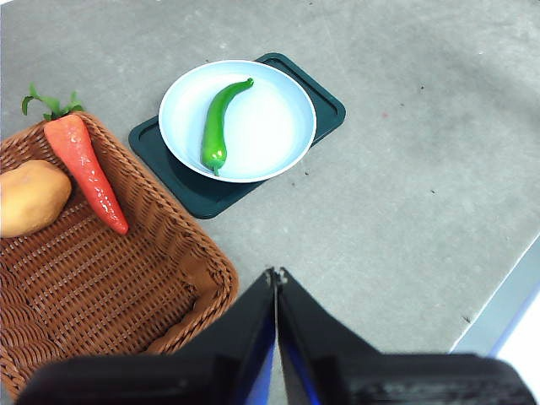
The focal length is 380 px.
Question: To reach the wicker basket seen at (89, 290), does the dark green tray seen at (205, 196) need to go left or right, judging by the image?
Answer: Left.

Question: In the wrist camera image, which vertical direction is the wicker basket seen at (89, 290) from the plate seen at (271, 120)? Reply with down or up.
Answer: Down.

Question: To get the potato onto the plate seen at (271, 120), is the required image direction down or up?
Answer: Up.

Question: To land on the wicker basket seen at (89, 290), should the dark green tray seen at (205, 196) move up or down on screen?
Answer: Down.

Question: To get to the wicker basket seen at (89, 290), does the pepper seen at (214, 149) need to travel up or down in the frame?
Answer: Down.

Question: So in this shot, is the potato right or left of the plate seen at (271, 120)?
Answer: Left.

